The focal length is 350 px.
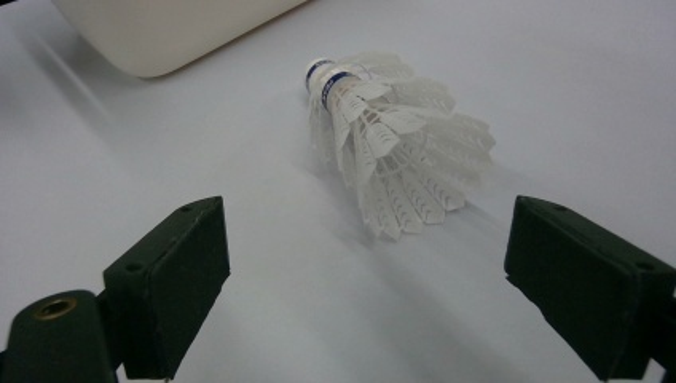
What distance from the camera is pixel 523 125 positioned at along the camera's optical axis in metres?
0.198

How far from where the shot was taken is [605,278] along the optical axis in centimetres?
6.7

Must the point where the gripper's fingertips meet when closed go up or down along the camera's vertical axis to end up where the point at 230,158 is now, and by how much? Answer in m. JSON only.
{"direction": "up", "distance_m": 0.026}

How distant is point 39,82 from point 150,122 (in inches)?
5.18

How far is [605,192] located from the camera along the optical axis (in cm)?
16.6

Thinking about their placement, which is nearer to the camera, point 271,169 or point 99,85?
point 271,169

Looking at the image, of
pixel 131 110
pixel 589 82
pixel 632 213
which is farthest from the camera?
pixel 131 110

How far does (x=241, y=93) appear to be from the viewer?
0.243 m

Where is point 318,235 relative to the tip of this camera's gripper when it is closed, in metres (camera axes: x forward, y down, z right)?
(0.055, 0.015, -0.018)

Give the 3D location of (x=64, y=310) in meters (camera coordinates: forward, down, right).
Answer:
(0.061, 0.021, -0.048)

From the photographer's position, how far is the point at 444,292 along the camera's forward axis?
144 millimetres

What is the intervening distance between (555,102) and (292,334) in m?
0.198

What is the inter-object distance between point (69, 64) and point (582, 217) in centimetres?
37.4

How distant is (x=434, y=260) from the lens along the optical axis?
6.05 inches

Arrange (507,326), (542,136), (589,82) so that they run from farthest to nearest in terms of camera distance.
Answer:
(589,82) → (542,136) → (507,326)

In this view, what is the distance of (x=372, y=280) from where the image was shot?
0.151m

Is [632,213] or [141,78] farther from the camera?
[141,78]

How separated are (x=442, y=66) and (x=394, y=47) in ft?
0.137

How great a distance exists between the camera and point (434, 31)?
26.8 centimetres

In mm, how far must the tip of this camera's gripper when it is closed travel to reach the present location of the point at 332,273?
53

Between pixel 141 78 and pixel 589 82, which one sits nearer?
pixel 589 82

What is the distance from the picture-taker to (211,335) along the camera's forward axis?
0.143 metres

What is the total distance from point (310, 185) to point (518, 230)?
0.377 ft

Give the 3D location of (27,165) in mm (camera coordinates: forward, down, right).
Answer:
(219, -16, -198)

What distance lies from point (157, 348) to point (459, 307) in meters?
0.114

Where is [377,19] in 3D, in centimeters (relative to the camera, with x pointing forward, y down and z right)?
(28.7, -14.2, 3.3)

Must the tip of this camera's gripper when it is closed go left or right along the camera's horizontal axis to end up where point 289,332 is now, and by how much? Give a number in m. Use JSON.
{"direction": "left", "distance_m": 0.028}
